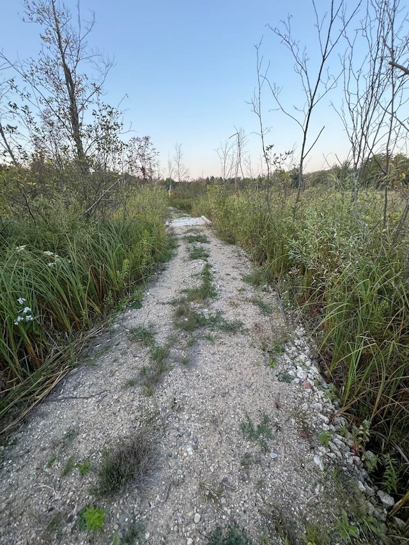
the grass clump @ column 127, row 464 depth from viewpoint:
40.3 in
